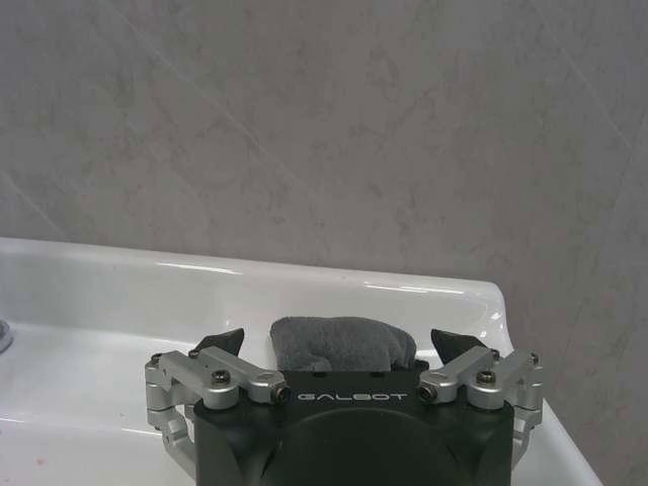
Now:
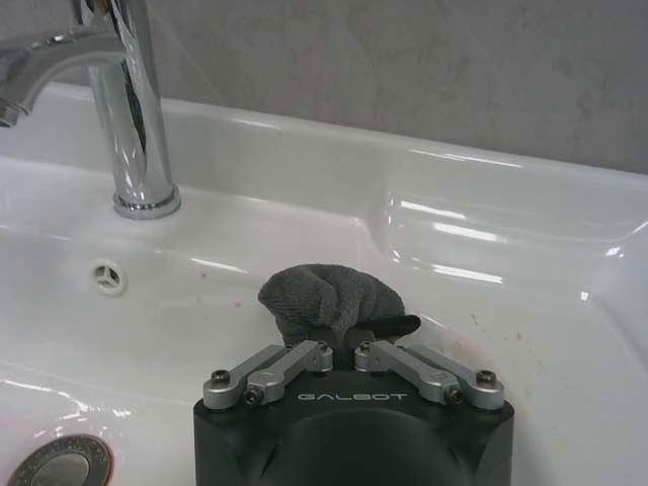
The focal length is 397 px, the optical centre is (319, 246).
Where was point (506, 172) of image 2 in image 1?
[339, 288]
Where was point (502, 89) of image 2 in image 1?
[323, 211]
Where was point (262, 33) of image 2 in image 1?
[94, 176]
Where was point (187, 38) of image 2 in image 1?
[24, 183]
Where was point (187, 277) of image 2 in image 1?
out of view
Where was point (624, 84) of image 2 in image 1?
[429, 201]
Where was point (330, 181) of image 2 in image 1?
[171, 309]
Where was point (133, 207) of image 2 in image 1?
out of view
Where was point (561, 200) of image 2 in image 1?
[395, 311]
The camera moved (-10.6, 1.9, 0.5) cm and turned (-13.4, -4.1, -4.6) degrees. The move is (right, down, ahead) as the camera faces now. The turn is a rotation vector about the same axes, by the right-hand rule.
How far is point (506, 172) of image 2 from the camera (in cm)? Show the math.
Same point in image 1: (339, 288)
Lens distortion: small
With the camera's turn undone = (339, 288) rotated by (13.4, 4.1, 4.6) degrees = (368, 197)
Disparity in x = 368 - 506 = -138 px
Pixels from centre = 368 - 319 = 49 px
Depth = (focal length * move right - pixels from centre * move ahead) / disparity = (397 * (-10.6) - 49 * 0.5) / (-138) = (-4208.2 - 24.5) / (-138) = -4232.7 / (-138) = 30.7 cm
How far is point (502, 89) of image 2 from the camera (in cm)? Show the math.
Same point in image 1: (323, 211)
Lens distortion: small
With the camera's turn undone = (323, 211) rotated by (13.4, 4.1, 4.6) degrees = (359, 115)
Disparity in x = 359 - 502 = -143 px
Pixels from centre = 359 - 319 = 40 px
Depth = (focal length * move right - pixels from centre * move ahead) / disparity = (397 * (-10.6) - 40 * 0.5) / (-143) = (-4208.2 - 20) / (-143) = -4228.2 / (-143) = 29.6 cm
